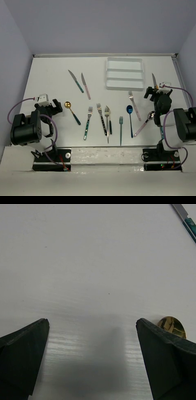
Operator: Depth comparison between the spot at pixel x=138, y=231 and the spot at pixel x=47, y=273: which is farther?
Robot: The spot at pixel x=138, y=231, I'd say.
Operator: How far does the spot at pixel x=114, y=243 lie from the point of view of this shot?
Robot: 206 millimetres from the camera.
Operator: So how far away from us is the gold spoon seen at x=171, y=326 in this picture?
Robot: Its depth is about 157 millimetres.
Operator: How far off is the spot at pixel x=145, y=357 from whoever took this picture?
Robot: That's 129 millimetres.
